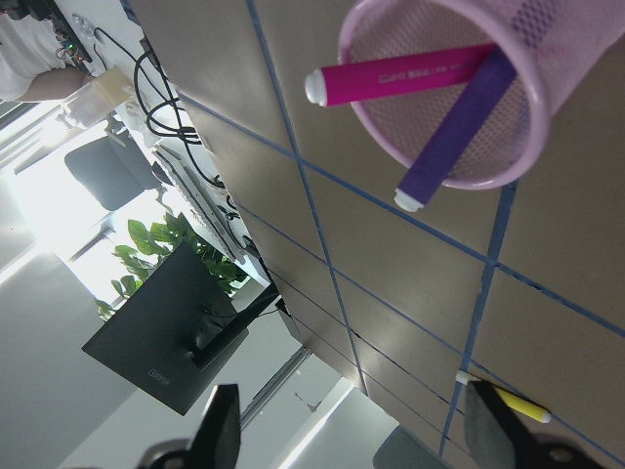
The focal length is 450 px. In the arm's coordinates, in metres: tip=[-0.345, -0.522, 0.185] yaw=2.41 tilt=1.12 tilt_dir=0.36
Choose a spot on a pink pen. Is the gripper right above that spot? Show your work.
Pink pen: at (337, 85)
Going straight down, the gripper lands at: (600, 100)
Error right in the image ≈ -0.080 m
Error up in the image ≈ 0.040 m
Image right, in the arm's axes = (cos(yaw), sin(yaw)) = (cos(2.41), sin(2.41)) = (-0.744, 0.668)
Image up, in the arm's axes = (-sin(yaw), cos(yaw)) = (-0.668, -0.744)
Move = error right × image right + error up × image up = -0.080 × (-0.744, 0.668) + 0.040 × (-0.668, -0.744) = (0.033, -0.083) m
Goal = tip + move = (-0.345, -0.522) + (0.033, -0.083) = (-0.312, -0.605) m
Length of the move = √(0.033² + (-0.083)²) = 0.089 m
Lined up (within 0.02 m)? 0.089 ≥ 0.02, so no
